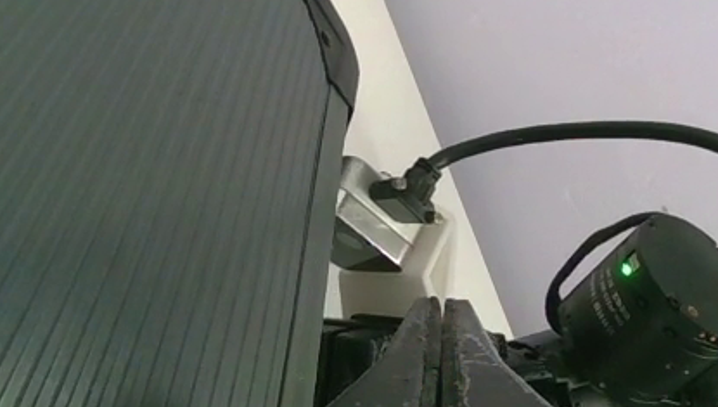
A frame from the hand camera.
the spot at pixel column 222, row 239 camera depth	185 mm
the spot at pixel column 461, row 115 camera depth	826 mm
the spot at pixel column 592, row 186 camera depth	793 mm
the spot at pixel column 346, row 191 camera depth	259 mm
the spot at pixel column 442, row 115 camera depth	835 mm
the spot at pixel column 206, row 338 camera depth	165 mm
